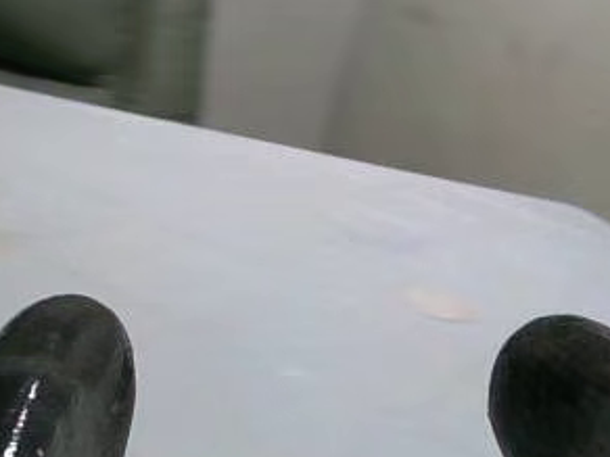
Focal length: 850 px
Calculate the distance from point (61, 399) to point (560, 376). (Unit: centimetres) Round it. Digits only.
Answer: 5
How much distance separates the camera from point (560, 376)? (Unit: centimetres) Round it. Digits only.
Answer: 9
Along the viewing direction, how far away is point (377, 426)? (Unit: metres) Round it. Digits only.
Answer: 0.39
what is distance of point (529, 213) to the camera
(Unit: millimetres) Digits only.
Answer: 914
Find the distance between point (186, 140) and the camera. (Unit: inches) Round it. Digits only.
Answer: 34
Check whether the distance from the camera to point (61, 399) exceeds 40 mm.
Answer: yes
